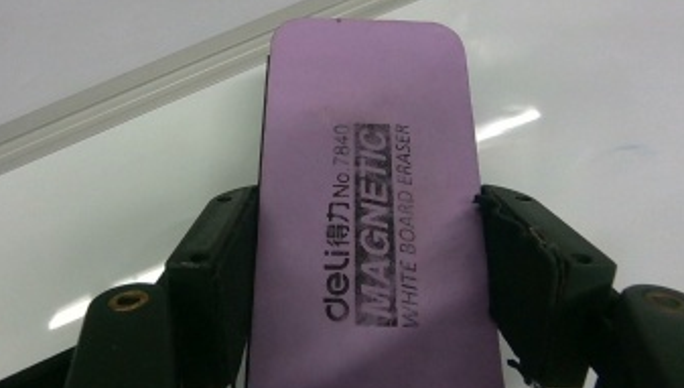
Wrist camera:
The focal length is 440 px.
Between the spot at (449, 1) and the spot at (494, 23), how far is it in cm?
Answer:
1.7 cm
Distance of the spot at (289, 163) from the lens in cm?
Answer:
9.1 cm
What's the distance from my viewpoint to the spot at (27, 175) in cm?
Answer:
13.6 cm
